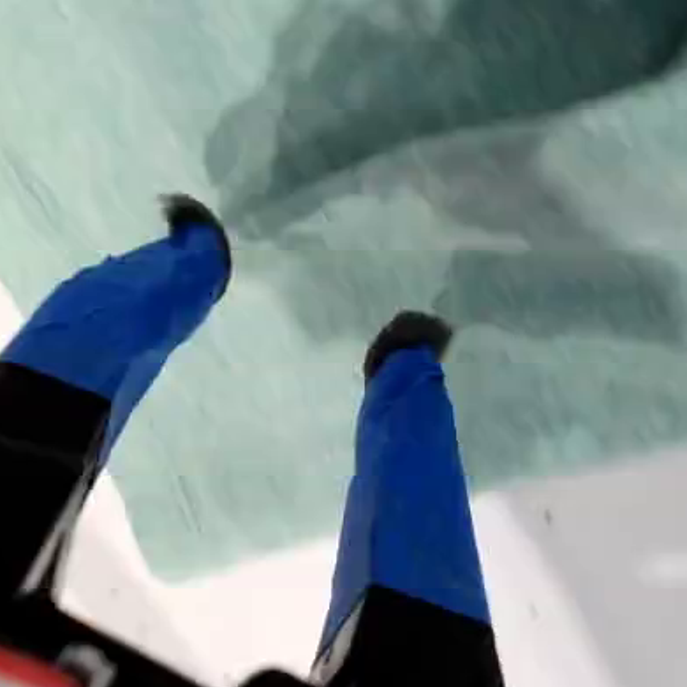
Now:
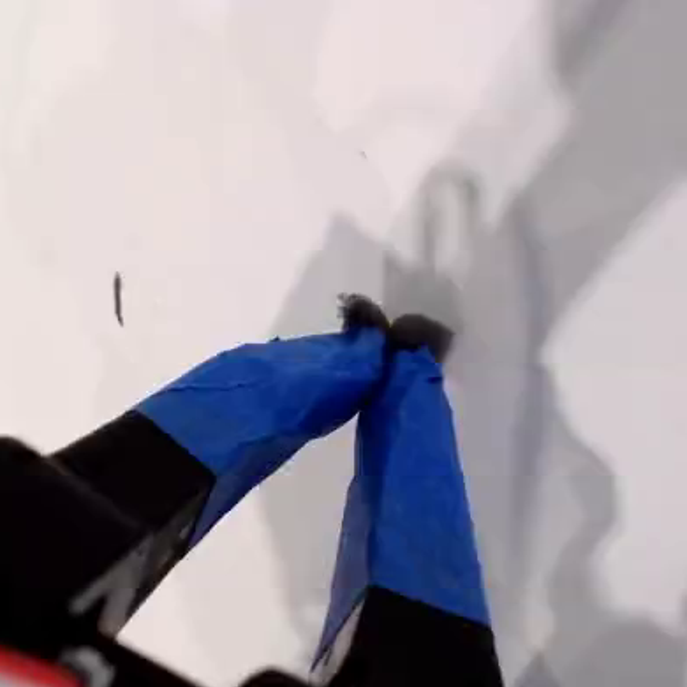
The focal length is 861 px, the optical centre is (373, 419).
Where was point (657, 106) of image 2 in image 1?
out of view
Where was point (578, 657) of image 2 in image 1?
out of view
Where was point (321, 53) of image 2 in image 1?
out of view
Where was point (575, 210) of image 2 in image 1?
out of view
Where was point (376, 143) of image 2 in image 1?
out of view
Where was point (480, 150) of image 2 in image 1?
out of view
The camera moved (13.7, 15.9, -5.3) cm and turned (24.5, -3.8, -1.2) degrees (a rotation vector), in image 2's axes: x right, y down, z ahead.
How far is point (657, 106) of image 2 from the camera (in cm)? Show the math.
In image 1: out of view, so can't triangulate
Estimated depth ~ 14.3 cm
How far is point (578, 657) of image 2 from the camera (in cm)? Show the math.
In image 1: out of view, so can't triangulate
Estimated depth ~ 17.1 cm
